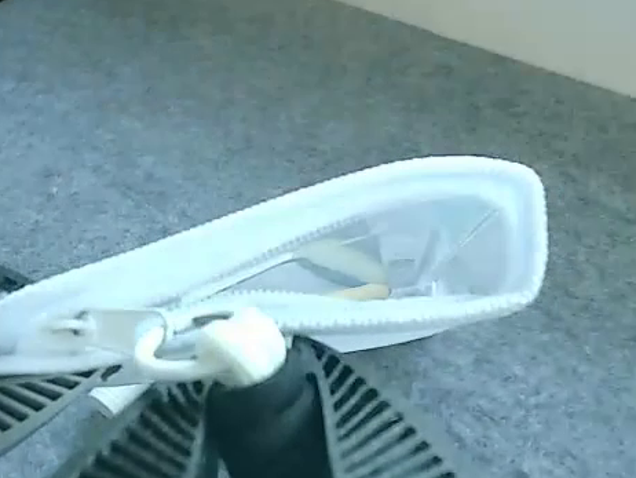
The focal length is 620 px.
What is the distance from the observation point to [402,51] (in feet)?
1.730

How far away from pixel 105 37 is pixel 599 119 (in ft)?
1.407

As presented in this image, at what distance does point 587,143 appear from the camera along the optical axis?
1.409 ft

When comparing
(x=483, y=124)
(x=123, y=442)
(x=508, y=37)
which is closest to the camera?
(x=123, y=442)

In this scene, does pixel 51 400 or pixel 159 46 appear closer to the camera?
pixel 51 400

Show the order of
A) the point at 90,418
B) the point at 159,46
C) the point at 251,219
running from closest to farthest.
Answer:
the point at 251,219 < the point at 90,418 < the point at 159,46

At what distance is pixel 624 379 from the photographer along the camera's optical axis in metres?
0.302

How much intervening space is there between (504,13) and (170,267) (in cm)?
44.9

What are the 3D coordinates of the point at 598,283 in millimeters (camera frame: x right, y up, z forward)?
(154, -24, 344)

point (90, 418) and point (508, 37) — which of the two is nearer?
point (90, 418)

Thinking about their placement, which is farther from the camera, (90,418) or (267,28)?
(267,28)

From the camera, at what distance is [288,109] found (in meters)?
0.476

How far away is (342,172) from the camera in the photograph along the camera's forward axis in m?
0.420

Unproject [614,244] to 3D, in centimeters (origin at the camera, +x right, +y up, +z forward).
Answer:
(17.3, -0.3, 36.3)

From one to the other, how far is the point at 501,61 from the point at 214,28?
10.24 inches

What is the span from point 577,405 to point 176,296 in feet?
0.761

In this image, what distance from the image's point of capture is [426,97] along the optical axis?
1.571ft

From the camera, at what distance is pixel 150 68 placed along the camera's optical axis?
1.735 feet

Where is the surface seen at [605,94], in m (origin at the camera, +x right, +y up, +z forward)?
(0.216, 0.109, 0.469)

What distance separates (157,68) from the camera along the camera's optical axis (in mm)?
528

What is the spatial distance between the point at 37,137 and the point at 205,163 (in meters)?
0.137

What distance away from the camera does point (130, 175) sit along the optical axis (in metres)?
0.429

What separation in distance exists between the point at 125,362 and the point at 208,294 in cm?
2.4
